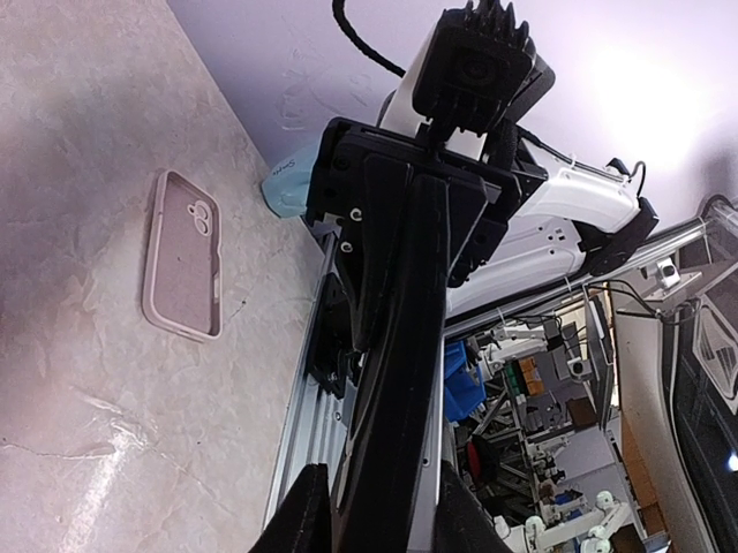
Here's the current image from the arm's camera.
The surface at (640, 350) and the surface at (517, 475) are 252 centimeters apart.
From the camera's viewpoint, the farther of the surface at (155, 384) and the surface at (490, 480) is the surface at (490, 480).
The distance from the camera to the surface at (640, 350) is 421 centimeters.
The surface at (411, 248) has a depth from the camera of 12 centimeters.
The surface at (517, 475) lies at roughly 303 centimeters from the camera.
